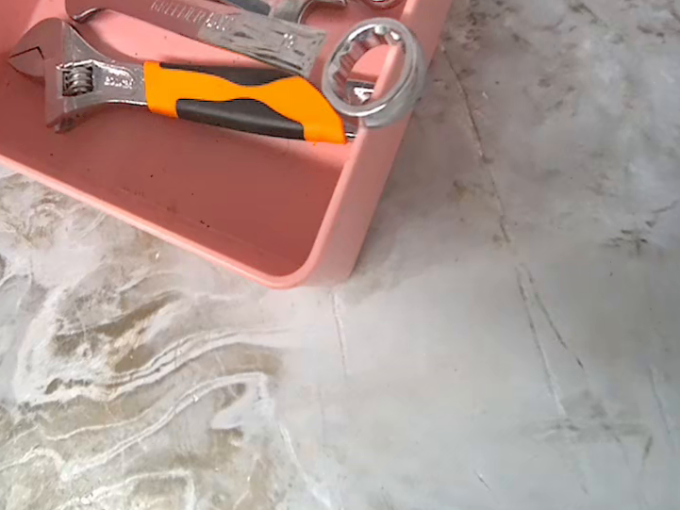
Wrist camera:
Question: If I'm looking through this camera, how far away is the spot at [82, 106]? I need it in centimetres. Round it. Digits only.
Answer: 29

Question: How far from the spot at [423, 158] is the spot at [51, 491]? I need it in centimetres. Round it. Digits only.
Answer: 21

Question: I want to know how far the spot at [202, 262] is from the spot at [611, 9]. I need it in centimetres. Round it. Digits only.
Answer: 19

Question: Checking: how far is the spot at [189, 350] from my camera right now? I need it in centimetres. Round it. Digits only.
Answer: 27

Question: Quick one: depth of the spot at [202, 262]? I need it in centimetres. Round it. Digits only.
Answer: 28

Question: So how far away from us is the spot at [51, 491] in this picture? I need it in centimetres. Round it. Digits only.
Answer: 28

